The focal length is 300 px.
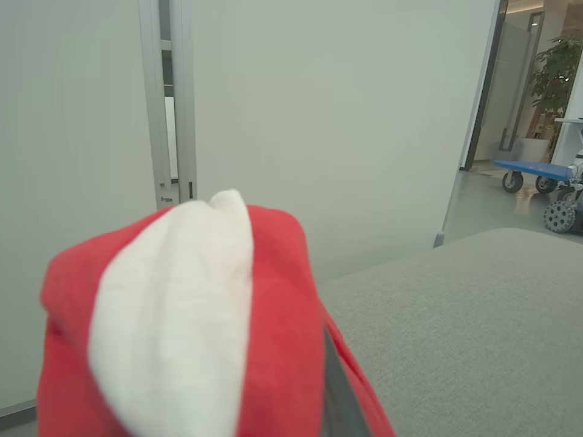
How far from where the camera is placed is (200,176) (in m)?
0.564

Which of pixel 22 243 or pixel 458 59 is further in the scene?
pixel 458 59

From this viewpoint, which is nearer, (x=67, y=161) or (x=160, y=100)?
(x=67, y=161)

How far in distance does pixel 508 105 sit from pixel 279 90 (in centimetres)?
376.9

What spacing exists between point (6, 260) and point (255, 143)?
0.482 meters

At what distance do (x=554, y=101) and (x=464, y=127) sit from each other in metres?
3.276

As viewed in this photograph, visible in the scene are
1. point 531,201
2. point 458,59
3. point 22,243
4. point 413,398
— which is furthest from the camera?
point 531,201

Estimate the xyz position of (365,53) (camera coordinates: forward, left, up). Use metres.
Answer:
(0.676, -0.164, 0.369)

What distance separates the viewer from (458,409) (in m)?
0.296

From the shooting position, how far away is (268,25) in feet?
1.766

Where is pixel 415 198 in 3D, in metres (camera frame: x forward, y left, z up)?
(0.954, -0.376, 0.062)

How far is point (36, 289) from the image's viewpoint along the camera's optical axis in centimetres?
45.3

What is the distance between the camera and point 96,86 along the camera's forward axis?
42.1 centimetres

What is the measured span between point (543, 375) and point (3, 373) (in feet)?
2.658

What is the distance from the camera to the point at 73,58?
0.392 meters

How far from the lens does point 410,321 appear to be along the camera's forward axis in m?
0.416

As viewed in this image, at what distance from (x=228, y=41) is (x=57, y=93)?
11.45 inches

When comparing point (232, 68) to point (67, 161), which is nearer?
point (67, 161)

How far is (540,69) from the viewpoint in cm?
328.4

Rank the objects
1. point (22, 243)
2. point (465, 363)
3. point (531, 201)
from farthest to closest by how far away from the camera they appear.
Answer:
point (531, 201) > point (22, 243) > point (465, 363)

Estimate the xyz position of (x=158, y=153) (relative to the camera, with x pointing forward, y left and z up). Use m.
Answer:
(0.509, 0.239, 0.118)

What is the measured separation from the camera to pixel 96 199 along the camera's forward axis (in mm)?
470

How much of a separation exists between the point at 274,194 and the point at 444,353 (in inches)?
16.94
